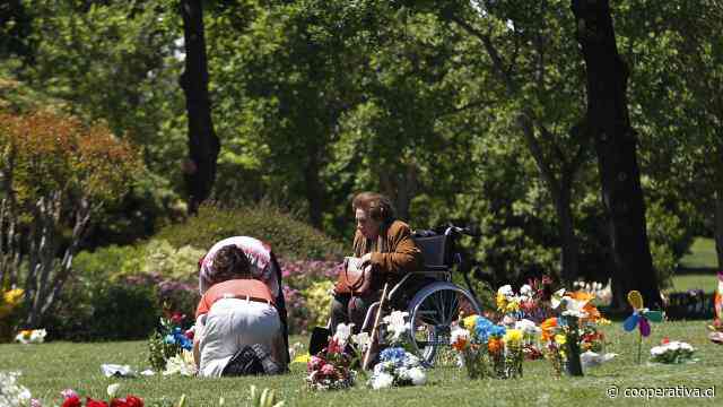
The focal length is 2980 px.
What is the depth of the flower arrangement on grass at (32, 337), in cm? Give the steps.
Edges: (14, 337), (46, 335)
Physical span ~ 38.7 cm
Apparent span = sqrt((46 - 14)**2 + (337 - 335)**2) = 32 px
Depth = focal length * physical span / apparent span = 2980 * 38.7 / 32 = 3603.9 cm
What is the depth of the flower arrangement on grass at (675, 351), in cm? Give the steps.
Edges: (650, 351), (695, 351)
Physical span ~ 33.6 cm
Apparent span = 695 - 650 = 45 px
Depth = focal length * physical span / apparent span = 2980 * 33.6 / 45 = 2225.1 cm
